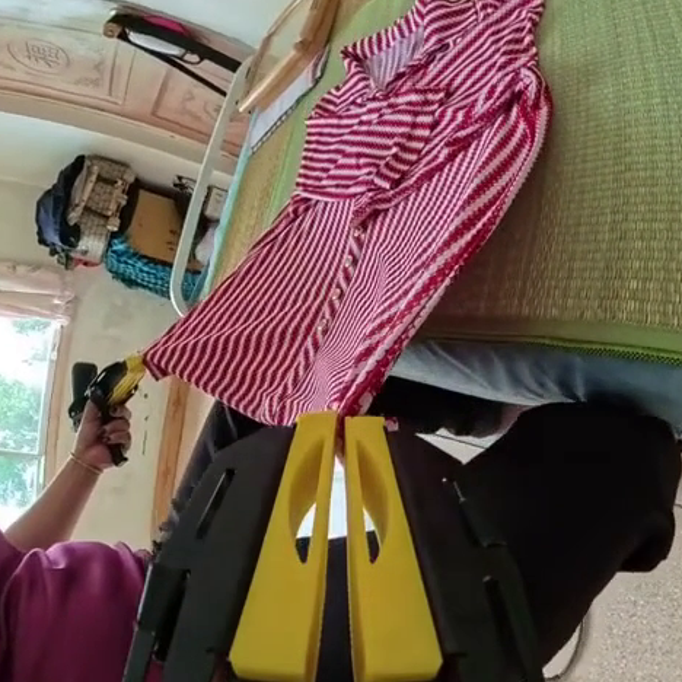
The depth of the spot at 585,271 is 30.0 centimeters.
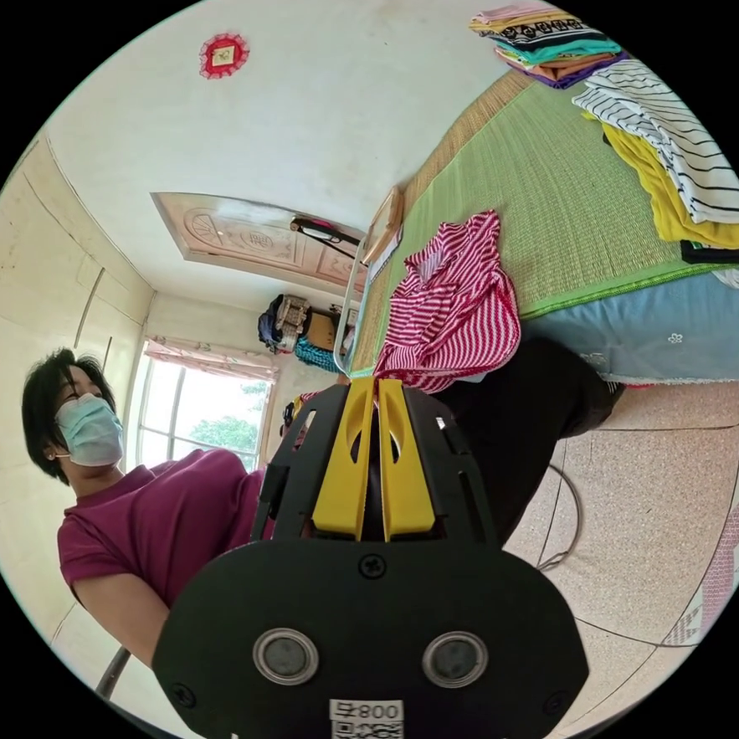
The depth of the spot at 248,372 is 317.0 centimeters.
